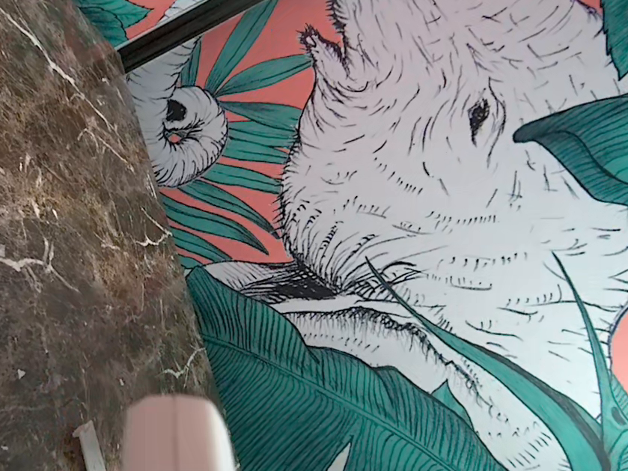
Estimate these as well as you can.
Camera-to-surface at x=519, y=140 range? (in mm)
840 mm
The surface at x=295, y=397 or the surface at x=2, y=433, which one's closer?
the surface at x=2, y=433
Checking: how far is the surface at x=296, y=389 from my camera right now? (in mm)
810 mm
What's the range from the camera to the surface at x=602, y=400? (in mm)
794 mm
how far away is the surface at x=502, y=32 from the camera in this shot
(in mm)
861 mm
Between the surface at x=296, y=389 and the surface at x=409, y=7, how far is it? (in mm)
572 mm
